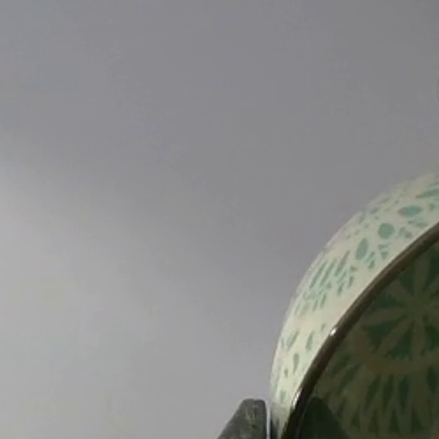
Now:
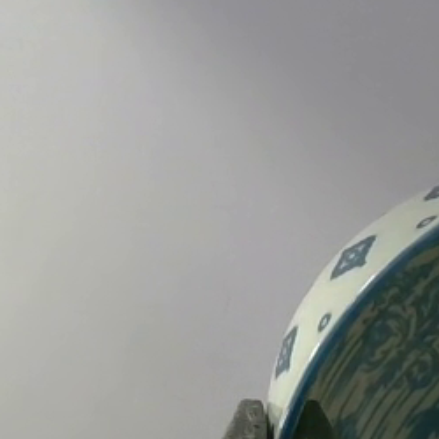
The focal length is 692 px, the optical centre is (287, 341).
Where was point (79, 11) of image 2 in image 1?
out of view
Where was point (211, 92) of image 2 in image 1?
[53, 218]
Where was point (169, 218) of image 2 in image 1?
[38, 339]
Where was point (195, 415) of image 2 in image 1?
out of view
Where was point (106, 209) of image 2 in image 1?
out of view
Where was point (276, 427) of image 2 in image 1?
on the gripper
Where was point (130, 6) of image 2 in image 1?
out of view
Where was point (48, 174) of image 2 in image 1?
out of view
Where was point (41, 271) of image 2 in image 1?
out of view
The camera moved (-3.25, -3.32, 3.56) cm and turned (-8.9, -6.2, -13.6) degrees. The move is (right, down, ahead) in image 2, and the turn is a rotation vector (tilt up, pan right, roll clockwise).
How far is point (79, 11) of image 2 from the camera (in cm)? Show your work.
Match in image 1: out of view, so can't triangulate
Estimated depth ≈ 49.9 cm
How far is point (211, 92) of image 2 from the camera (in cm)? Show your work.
Match in image 1: (53, 218)
Lens distortion: small
Corrected for the turn = (53, 218) rotated by (8.9, 6.2, 13.6) degrees = (173, 64)
Disparity in x = 173 - 211 = -38 px
Pixels from centre = 173 - 287 = -114 px
Depth = (focal length * move right - pixels from centre * move ahead) / disparity = (692 * (-3.25) - (-114) * 3.56) / (-38) = (-2249 - (-405.84)) / (-38) = -1843.16 / (-38) = 48.5 cm
